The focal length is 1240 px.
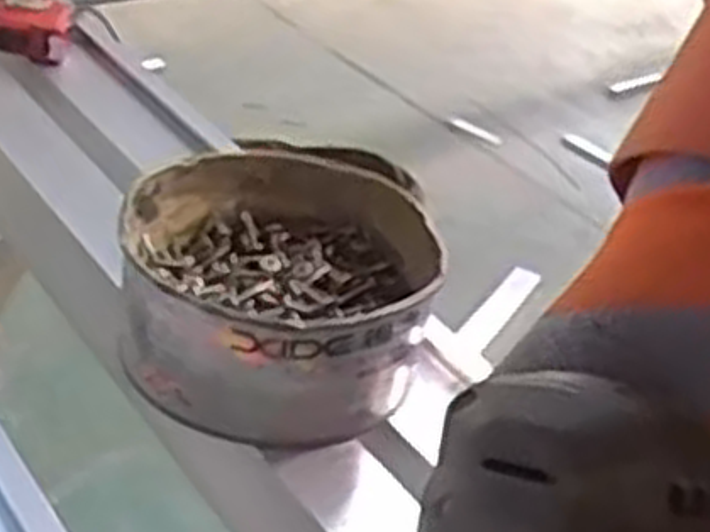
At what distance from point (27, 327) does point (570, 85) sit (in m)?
1.530

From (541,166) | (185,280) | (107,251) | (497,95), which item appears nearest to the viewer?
(185,280)

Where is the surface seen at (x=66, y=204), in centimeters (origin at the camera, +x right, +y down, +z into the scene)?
(-21.8, -4.7, 93.2)

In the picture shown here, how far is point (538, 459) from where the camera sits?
219mm

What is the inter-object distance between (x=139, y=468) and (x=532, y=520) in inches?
50.78

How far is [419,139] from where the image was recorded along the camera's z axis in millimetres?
2537

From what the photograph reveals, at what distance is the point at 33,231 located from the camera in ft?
3.118

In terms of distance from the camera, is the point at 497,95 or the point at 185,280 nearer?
the point at 185,280

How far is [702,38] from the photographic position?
0.329 meters

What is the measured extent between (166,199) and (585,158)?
1903 mm

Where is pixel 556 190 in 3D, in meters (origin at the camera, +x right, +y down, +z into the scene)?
(0.363, -0.136, 2.290)

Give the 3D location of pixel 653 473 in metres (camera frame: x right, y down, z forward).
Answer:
(0.051, 0.036, 0.218)

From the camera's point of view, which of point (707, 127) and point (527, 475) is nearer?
point (527, 475)

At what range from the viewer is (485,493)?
0.221m

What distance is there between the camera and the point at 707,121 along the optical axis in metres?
0.310

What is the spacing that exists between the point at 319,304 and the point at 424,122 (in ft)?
6.359

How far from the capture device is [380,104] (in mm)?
2587

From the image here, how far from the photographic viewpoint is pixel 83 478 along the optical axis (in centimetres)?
142.4

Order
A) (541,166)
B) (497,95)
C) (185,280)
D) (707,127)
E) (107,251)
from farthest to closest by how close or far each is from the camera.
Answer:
(497,95)
(541,166)
(107,251)
(185,280)
(707,127)

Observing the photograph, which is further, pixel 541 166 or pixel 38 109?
pixel 541 166

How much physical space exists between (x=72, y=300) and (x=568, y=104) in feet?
6.384

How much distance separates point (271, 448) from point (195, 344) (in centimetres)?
6.3

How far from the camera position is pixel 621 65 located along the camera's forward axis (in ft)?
9.428
